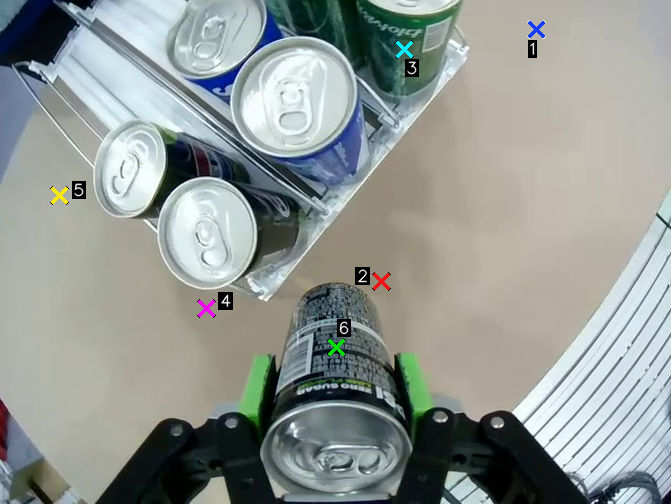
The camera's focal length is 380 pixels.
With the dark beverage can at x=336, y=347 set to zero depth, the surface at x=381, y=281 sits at six inches.
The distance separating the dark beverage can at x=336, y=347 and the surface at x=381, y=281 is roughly six inches.
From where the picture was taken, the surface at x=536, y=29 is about ten inches away.
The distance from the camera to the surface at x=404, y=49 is seven inches.
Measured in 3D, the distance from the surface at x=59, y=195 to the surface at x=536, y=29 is nineteen inches.
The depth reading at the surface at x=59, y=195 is thirteen inches.
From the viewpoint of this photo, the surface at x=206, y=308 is twelve inches away.
